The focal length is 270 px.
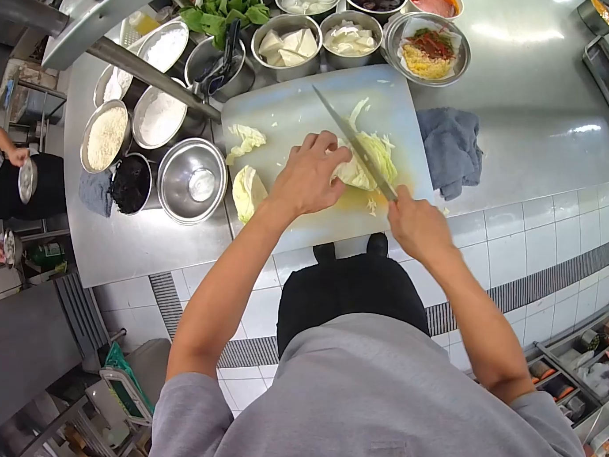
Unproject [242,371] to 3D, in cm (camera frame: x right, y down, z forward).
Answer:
(-42.0, 90.5, 154.0)

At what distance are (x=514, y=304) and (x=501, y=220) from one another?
63.7cm

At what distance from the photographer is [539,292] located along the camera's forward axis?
1320 mm

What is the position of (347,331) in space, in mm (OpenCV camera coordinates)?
(61, 151, 374)

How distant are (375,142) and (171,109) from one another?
1.517 feet

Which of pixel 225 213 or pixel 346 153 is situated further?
pixel 225 213

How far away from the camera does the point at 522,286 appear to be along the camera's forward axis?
132.1 centimetres

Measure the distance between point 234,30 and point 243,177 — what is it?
0.286m

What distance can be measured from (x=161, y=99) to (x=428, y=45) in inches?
23.41

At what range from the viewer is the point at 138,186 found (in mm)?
490

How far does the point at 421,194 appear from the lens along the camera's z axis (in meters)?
0.490

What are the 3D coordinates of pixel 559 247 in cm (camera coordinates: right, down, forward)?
(174.9, 10.9, 125.1)

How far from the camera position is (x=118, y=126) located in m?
0.471

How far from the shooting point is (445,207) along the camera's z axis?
518 mm

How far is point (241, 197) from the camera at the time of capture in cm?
48.8

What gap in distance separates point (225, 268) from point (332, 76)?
0.423 meters

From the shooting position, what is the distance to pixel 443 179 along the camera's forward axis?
497 millimetres

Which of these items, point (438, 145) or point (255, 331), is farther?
point (255, 331)

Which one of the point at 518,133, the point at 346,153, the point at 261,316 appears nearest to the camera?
the point at 346,153

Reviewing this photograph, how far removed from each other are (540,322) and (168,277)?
257.3 cm

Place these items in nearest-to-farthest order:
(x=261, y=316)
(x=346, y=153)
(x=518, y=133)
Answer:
(x=346, y=153) < (x=518, y=133) < (x=261, y=316)

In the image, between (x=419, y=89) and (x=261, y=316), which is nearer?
(x=419, y=89)

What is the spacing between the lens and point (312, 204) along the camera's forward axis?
0.391 metres
